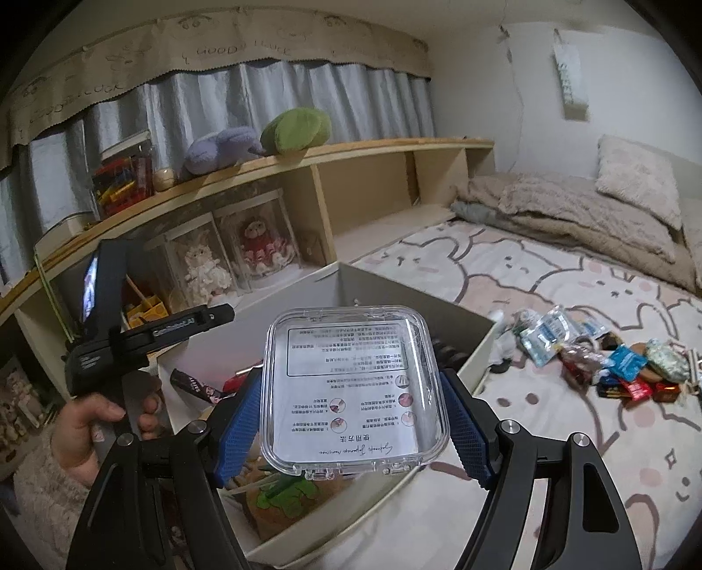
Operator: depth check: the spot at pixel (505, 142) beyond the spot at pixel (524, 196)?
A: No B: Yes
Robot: B
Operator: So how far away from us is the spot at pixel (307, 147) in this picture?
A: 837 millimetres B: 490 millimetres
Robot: B
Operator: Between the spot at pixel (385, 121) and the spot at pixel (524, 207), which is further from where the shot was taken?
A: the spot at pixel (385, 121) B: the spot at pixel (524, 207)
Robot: A
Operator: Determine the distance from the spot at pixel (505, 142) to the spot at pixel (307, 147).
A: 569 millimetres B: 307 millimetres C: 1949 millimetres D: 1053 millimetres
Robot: D
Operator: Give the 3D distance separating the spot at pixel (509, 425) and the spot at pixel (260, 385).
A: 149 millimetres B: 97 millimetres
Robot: B
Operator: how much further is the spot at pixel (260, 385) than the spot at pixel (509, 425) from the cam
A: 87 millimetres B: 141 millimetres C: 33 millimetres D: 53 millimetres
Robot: C
